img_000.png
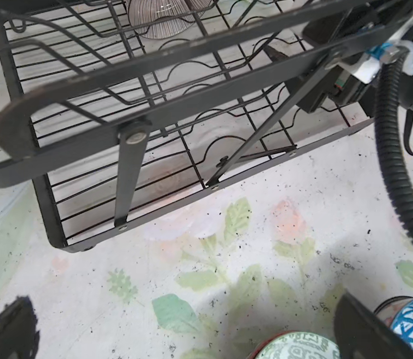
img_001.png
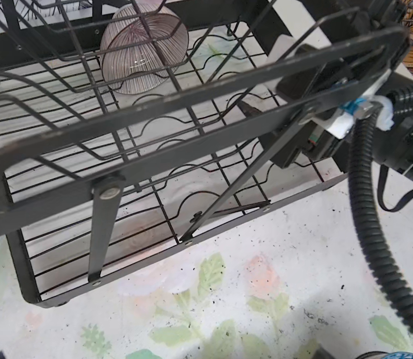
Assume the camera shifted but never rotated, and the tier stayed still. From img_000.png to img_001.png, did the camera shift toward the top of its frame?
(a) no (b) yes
b
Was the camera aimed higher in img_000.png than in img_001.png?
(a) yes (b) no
b
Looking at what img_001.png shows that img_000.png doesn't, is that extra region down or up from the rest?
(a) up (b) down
a
